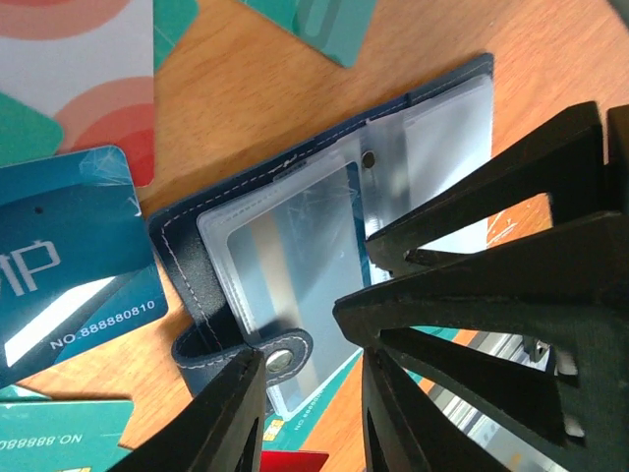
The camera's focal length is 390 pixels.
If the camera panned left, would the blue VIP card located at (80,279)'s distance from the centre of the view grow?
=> No.
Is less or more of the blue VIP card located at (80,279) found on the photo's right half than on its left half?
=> Less.
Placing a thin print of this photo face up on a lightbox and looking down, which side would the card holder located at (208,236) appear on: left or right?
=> Left.
